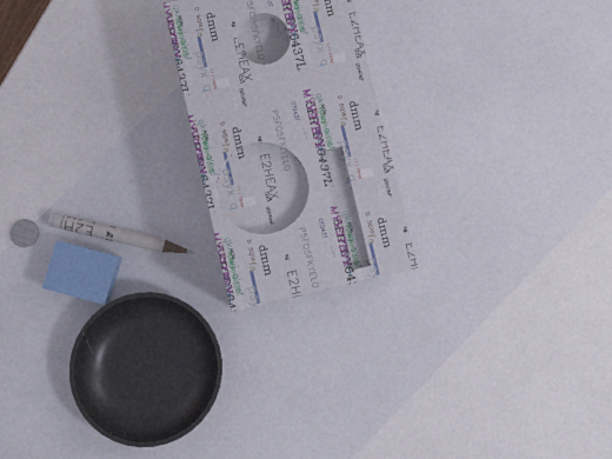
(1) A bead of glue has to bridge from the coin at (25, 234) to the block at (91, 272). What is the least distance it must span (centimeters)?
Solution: 1.5
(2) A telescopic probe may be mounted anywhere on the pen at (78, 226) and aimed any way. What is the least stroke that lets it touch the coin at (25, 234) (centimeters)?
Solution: 0.7
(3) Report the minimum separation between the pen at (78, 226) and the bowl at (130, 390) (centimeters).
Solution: 2.8
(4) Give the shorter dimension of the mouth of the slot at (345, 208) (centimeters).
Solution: 1.3
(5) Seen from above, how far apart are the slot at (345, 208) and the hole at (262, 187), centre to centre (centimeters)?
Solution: 5.0
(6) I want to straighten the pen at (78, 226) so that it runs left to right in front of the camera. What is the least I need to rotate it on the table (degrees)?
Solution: 13
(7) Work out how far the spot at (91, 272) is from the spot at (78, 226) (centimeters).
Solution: 3.1
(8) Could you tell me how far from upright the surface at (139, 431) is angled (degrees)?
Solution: 43
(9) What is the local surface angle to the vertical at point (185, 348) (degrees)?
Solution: 84
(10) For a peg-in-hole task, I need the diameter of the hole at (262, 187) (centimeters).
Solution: 5.4
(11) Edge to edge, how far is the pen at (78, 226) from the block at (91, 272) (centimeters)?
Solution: 0.7
